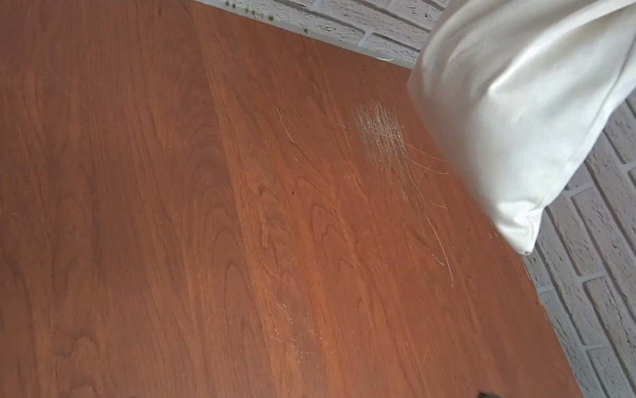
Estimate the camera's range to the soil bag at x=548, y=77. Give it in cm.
19.4
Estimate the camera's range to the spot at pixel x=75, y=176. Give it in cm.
31.2
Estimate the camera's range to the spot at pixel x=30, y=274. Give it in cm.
26.5
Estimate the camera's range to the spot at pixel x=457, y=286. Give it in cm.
54.5
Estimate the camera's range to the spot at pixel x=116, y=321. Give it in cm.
28.2
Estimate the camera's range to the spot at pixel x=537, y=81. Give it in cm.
19.5
